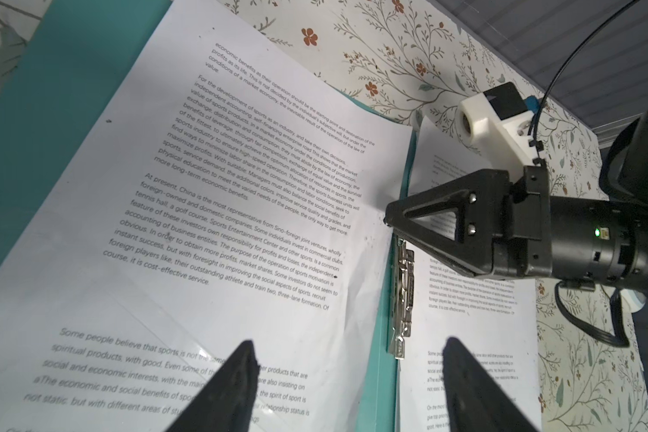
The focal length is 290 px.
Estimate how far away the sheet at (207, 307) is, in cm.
17.5
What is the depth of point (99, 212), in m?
0.16
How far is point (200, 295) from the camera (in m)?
0.17
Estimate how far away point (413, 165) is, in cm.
30.0
